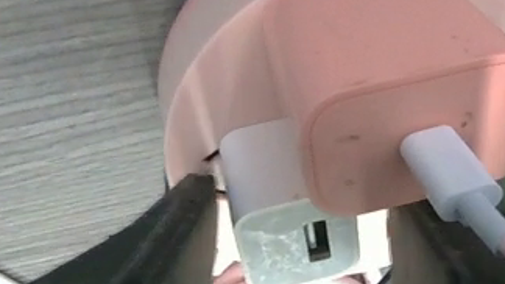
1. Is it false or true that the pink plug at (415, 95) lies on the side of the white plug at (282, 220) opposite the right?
False.
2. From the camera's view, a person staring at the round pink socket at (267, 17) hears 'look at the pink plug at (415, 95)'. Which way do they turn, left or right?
Right.
